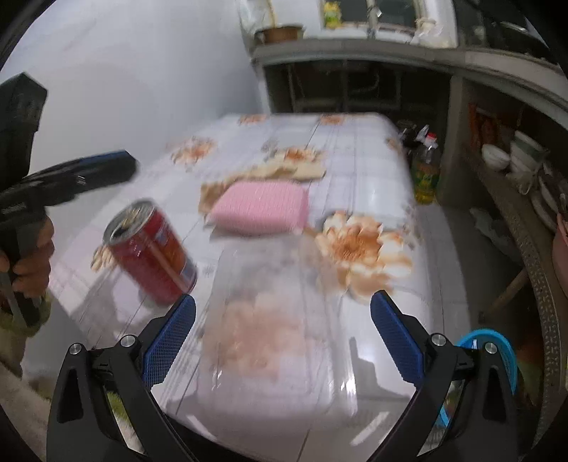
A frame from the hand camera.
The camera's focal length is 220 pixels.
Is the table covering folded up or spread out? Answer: Spread out
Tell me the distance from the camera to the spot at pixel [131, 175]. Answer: ~11.2 centimetres.
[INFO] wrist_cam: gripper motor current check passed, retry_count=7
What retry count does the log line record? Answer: 7 retries
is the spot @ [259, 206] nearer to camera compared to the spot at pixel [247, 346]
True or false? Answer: False.
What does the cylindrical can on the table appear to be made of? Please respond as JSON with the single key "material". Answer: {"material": "metal"}
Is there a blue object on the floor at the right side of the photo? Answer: Yes, there is a blue object on the floor at the right.
